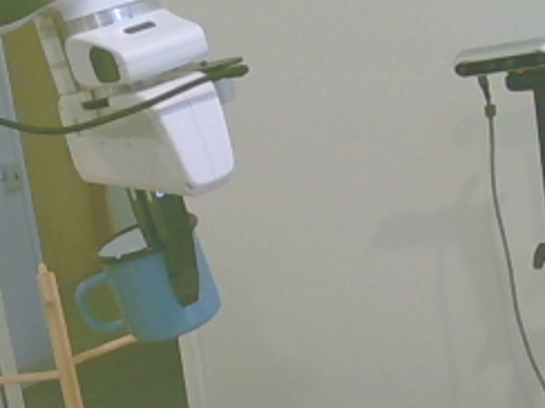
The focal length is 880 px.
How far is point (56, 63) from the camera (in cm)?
59.9
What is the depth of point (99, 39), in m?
0.570
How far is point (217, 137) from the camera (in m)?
0.568
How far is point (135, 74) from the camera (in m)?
0.546
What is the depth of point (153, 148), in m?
0.589
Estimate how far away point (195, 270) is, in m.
0.679
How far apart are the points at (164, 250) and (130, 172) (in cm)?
6.5
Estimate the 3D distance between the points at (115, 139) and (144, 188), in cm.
4.1
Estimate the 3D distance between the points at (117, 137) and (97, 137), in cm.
3.7
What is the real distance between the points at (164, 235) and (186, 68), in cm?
13.2
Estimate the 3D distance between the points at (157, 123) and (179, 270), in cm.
14.5
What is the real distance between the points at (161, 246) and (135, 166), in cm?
6.8
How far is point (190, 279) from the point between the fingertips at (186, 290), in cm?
1.4
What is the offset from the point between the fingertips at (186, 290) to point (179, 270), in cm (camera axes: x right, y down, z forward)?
-0.4, -1.5, -1.9
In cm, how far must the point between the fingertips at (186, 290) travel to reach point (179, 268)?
2.6
